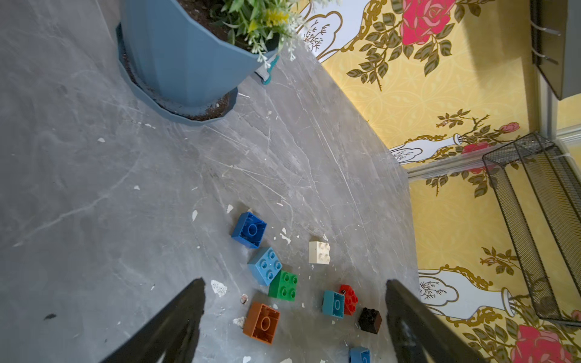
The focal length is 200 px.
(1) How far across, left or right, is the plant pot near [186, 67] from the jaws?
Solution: Left 9.0 cm.
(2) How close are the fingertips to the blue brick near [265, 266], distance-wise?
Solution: 16.8 cm.
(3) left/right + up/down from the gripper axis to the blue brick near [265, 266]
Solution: Left 3.3 cm, down 11.8 cm.
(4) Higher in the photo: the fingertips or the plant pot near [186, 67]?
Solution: The plant pot near [186, 67].
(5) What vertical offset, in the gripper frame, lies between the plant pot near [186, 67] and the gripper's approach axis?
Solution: Up 8.8 cm.
